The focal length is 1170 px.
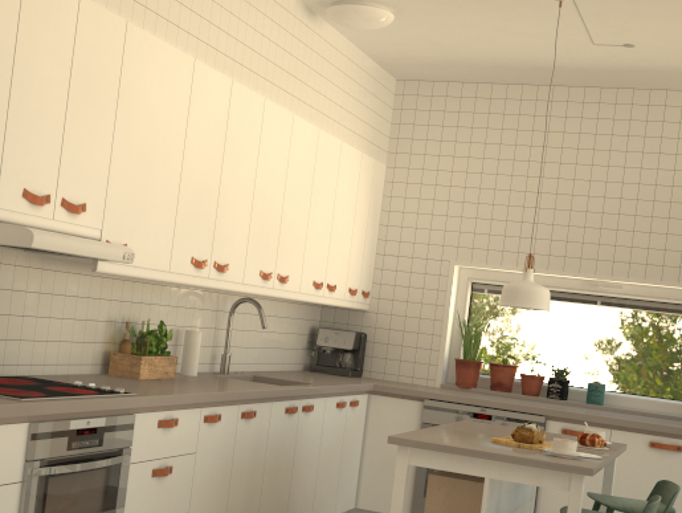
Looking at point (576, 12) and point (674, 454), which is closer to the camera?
point (576, 12)

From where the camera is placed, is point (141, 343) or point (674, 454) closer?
point (141, 343)

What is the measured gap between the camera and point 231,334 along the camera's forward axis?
6.24 m

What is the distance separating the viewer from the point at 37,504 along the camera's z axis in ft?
12.1

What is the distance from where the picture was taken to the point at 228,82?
5.34m

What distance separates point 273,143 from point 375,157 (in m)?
1.75

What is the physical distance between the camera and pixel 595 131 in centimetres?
740

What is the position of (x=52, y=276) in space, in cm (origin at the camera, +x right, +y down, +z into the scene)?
(-117, 8, 469)

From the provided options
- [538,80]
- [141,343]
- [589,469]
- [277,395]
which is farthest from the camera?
[538,80]

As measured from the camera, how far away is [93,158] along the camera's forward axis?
4.28 m

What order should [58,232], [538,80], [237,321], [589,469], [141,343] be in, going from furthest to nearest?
[538,80] → [237,321] → [141,343] → [589,469] → [58,232]

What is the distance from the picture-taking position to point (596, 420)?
6.67 metres

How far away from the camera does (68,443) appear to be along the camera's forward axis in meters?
3.84

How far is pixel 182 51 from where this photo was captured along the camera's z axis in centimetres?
489

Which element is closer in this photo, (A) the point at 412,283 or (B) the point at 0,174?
(B) the point at 0,174

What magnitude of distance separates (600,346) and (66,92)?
4.39m

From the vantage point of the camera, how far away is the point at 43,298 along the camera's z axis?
4.64 m

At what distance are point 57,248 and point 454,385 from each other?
4206mm

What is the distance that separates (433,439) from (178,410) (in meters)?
1.04

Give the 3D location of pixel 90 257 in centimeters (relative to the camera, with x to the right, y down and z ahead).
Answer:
(-88, 0, 410)

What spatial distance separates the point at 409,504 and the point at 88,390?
3.25 m

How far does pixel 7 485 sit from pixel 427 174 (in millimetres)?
4621

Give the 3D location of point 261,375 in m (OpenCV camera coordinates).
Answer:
(-0.44, 0.66, 6.47)
